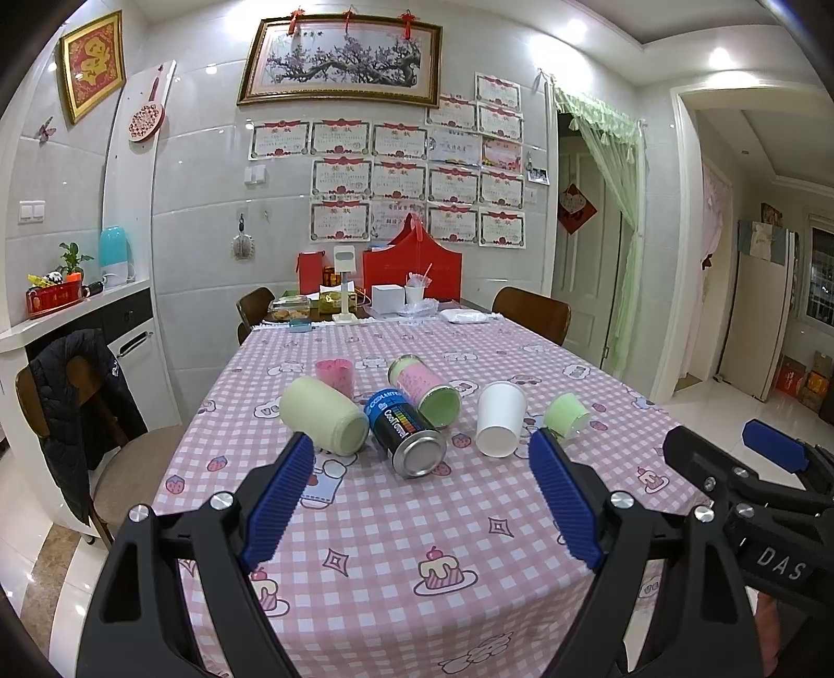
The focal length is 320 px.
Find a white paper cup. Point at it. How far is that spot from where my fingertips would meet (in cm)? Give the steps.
Where the fingertips would meet: at (419, 432), depth ≈ 13.1 cm
White paper cup: at (502, 403), depth ≈ 40.1 cm
Forward = object depth - fingertip depth = 40.1 - 13.1 = 27.0 cm
Right of the fingertips ≈ 10.7 cm
Down from the fingertips ≈ 3.6 cm
Distance = √(forward² + right² + down²) = √(27.0² + 10.7² + 3.6²) = 29.3 cm
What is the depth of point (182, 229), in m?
1.118
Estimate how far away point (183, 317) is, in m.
1.249
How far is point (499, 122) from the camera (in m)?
1.365
